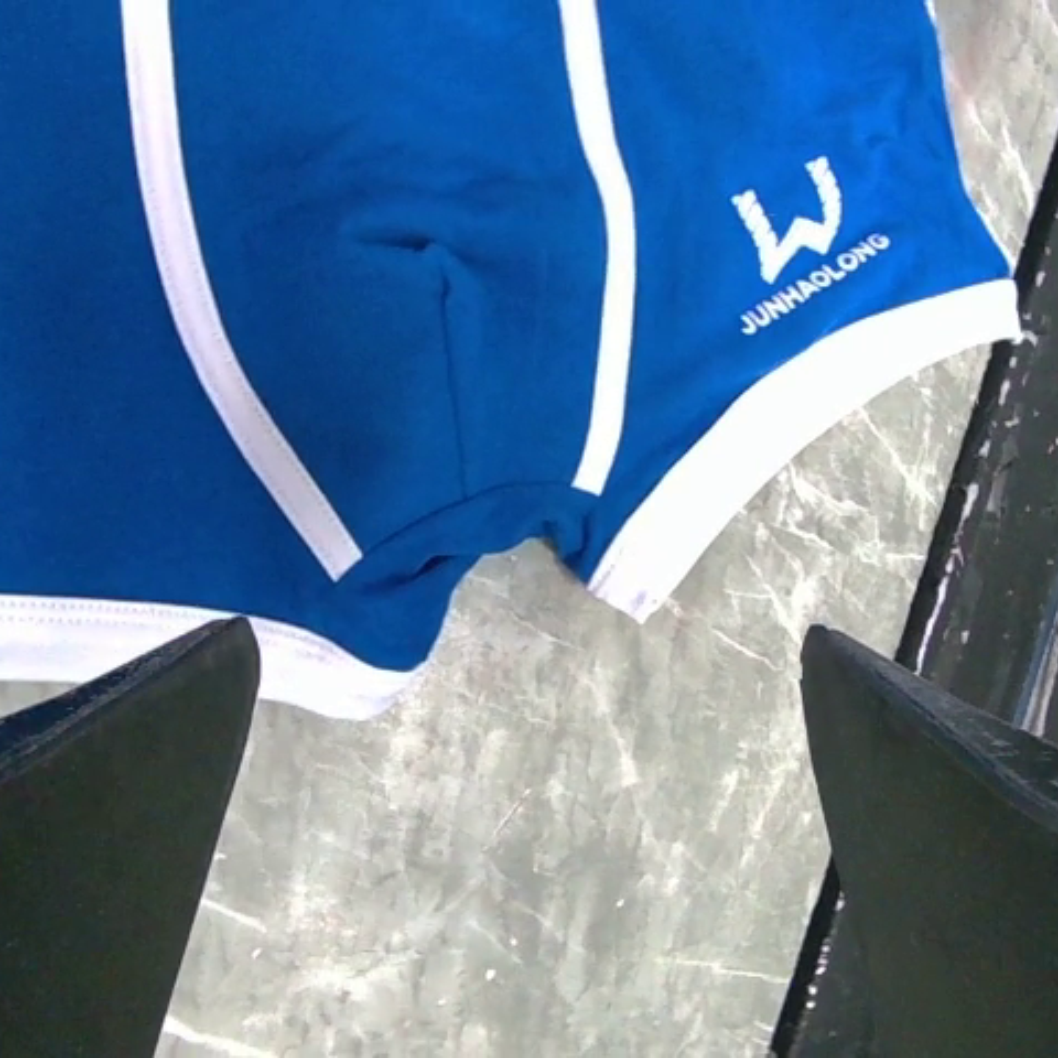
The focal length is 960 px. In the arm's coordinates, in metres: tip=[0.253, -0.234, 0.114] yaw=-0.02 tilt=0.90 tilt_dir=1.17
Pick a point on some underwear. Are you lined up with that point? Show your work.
Underwear: at (192, 309)
Spot straight below the gripper: (383, 582)
Offset right in the image ≈ -0.042 m
Offset up in the image ≈ 0.062 m
Image right, in the arm's axes = (cos(yaw), sin(yaw)) = (cos(-0.02), sin(-0.02)) = (1.000, -0.020)
Image up, in the arm's axes = (-sin(yaw), cos(yaw)) = (0.020, 1.000)
Move = offset right × image right + offset up × image up = -0.042 × (1.000, -0.020) + 0.062 × (0.020, 1.000) = (-0.041, 0.063) m
Target = tip + move = (0.253, -0.234) + (-0.041, 0.063) = (0.212, -0.171) m
Length of the move = √((-0.041)² + 0.063²) = 0.075 m
Lined up (within 0.02 m)? 0.075 ≥ 0.02, so no
